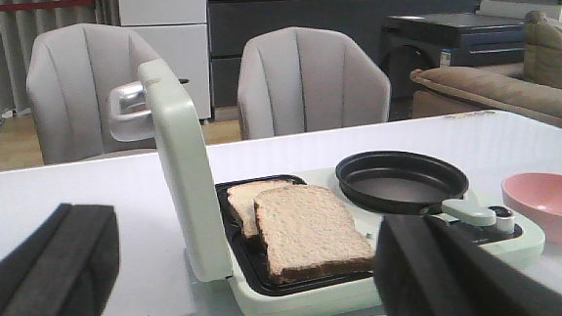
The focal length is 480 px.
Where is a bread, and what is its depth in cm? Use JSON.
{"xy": [311, 238], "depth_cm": 48.2}
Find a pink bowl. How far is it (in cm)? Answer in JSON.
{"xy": [533, 194], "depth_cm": 67.1}
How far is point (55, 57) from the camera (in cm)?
162.7
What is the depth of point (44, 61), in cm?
158.0
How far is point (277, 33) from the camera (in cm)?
152.1
